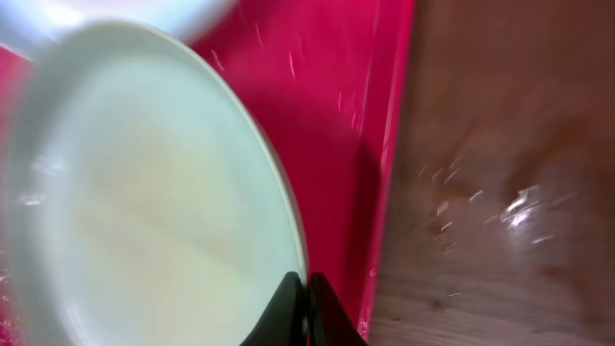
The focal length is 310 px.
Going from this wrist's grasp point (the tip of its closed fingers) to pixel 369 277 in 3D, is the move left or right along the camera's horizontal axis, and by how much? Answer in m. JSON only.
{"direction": "right", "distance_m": 0.035}

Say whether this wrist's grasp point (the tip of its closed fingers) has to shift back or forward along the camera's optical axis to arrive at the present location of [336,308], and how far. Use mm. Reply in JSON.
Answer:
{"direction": "back", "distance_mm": 25}

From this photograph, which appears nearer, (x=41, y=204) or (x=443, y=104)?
(x=41, y=204)

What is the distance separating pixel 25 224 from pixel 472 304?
23.0cm

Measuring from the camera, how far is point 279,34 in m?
0.174

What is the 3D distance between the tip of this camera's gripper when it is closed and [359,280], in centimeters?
8.6

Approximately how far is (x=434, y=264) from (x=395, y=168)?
0.189 feet

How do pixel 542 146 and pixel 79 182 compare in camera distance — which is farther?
pixel 542 146

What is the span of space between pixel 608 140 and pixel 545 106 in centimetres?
3.8

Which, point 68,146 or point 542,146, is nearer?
point 68,146

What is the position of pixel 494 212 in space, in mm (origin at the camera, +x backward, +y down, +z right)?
(-171, 23, 105)

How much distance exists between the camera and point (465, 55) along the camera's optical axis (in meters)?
0.171

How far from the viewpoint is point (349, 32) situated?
6.76 inches

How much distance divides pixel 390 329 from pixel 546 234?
0.330 feet

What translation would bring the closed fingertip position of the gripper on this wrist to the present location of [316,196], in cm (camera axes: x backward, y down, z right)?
(-7.9, -2.1, 0.7)

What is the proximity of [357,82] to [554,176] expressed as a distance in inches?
4.72

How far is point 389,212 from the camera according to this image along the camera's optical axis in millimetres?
173

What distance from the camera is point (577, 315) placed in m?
0.169

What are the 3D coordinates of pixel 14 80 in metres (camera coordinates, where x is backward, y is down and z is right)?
(-0.179, -0.053, -0.168)

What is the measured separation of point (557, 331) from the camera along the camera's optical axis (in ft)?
0.557

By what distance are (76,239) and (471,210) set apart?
0.652 feet

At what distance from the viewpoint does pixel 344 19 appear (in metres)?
0.172

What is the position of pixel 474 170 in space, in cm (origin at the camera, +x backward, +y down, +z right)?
(-17.1, -0.1, 9.3)

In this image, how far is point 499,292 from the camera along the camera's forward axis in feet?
0.561

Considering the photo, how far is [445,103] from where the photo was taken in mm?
171
